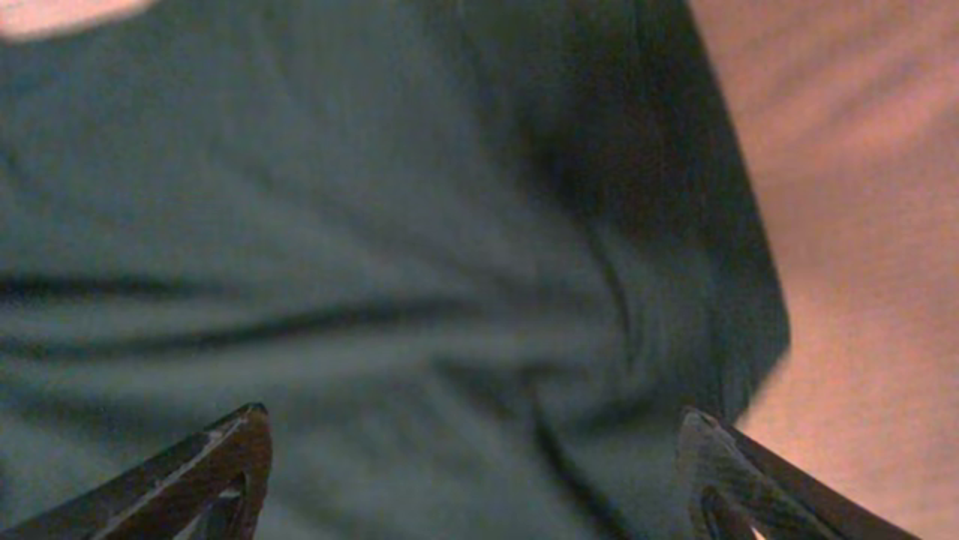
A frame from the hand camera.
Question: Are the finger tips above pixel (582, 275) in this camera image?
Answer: no

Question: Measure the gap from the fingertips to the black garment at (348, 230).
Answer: about 6.4in

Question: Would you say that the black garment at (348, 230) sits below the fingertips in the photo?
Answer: no

